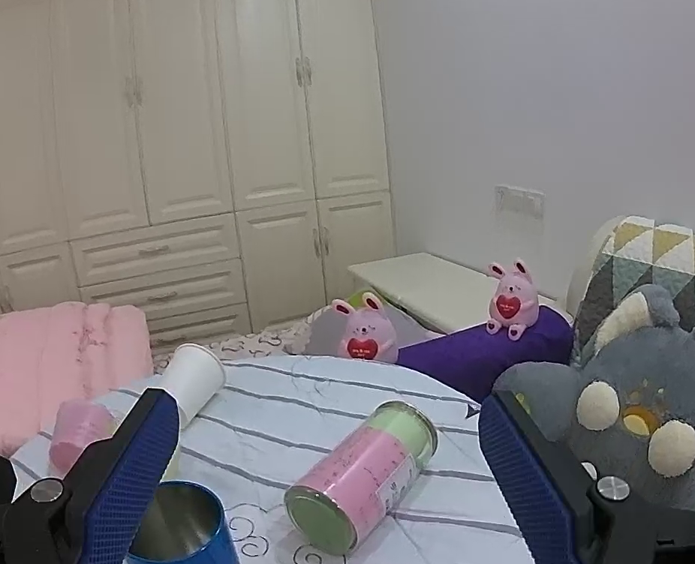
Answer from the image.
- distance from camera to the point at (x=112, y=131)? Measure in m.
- It's about 1.76 meters away.
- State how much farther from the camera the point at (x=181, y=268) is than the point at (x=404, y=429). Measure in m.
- Roughly 1.65 meters.
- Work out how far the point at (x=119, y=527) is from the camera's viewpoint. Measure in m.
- Roughly 0.07 meters from the viewpoint.
